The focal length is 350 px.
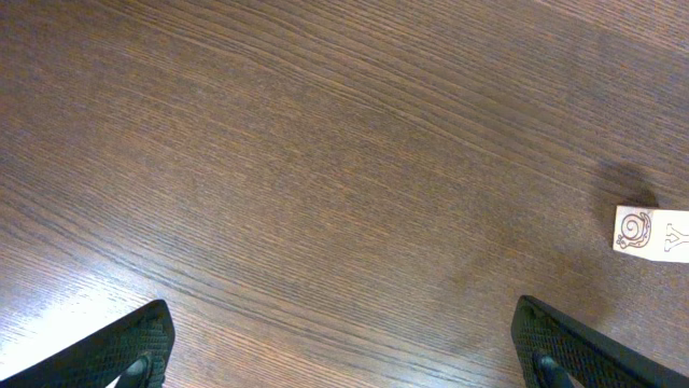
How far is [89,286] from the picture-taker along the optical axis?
24.3 centimetres

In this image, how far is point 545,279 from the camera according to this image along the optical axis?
23.7cm

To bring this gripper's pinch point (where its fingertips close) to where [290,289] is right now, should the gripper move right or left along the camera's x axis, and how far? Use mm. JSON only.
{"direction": "left", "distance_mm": 37}

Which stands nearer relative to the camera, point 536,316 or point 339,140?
point 536,316

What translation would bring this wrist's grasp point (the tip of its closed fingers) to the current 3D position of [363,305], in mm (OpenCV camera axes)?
(13, 42, 145)

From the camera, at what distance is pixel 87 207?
240mm

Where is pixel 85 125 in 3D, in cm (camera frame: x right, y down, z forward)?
(-17.9, -4.8, 23.8)

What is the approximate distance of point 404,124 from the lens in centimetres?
23.4

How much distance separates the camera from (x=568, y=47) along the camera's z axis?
0.755ft

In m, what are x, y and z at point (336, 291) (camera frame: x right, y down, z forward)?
(-0.006, 0.066, 0.240)

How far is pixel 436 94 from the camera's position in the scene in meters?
0.233

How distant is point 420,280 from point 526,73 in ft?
0.512

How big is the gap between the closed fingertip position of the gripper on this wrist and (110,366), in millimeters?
53

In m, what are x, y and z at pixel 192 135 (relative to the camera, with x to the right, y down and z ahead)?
(-0.105, -0.041, 0.237)

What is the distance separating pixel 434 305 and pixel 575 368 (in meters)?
0.175

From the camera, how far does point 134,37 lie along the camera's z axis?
0.235 metres

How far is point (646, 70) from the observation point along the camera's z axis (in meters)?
0.230

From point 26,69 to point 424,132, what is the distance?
0.275 meters

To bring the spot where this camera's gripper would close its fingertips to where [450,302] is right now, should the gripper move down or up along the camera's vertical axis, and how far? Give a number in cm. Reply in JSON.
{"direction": "down", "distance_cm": 4.0}

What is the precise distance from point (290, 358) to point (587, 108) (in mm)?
264

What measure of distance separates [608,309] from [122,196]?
0.344 metres

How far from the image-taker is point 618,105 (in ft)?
0.758

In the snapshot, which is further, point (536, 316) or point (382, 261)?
point (382, 261)

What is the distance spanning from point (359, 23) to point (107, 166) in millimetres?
198
